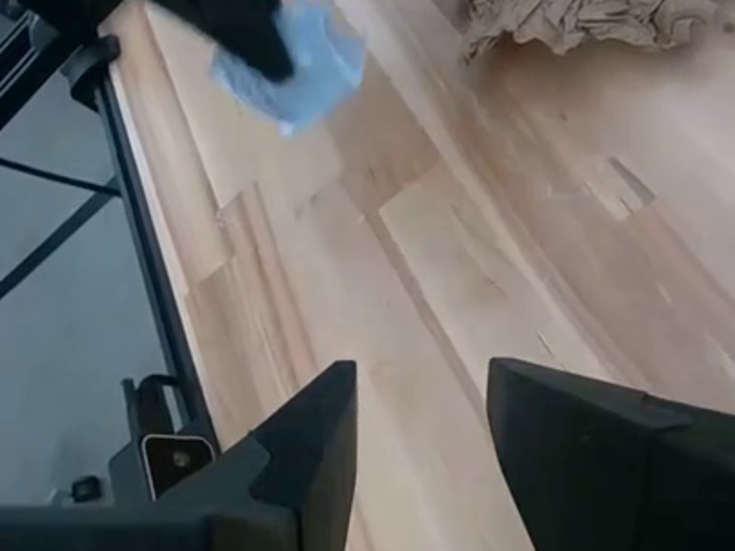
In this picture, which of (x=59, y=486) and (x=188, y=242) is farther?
(x=59, y=486)

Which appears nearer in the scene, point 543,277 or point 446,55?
point 543,277

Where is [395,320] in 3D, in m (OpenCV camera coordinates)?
(0.014, 0.022, 0.287)

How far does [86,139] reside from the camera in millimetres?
548

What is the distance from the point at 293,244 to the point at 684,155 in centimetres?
19.8

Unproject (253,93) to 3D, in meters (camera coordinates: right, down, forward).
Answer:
(-0.051, -0.081, 0.263)

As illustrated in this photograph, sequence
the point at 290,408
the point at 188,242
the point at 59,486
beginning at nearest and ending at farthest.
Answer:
the point at 290,408, the point at 188,242, the point at 59,486

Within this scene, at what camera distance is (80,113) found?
53.9 cm

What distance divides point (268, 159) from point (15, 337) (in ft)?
5.798

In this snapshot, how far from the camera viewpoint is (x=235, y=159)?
37.9 centimetres

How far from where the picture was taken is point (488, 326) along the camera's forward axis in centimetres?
26.3

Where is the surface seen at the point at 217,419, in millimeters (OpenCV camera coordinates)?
(-83, 80, 325)

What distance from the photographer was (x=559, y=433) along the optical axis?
79 millimetres

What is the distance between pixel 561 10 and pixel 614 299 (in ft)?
0.428

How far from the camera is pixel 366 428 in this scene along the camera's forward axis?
10.96 inches

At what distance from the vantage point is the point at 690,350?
220 mm

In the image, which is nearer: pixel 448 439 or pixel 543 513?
pixel 543 513

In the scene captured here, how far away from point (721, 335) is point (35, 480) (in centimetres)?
175.3

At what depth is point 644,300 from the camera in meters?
0.233

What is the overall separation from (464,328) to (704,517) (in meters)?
0.219

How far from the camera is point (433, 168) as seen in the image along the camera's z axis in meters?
0.301

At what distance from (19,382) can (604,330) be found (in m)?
1.868

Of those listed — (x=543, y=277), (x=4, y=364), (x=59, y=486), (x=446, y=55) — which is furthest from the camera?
(x=4, y=364)
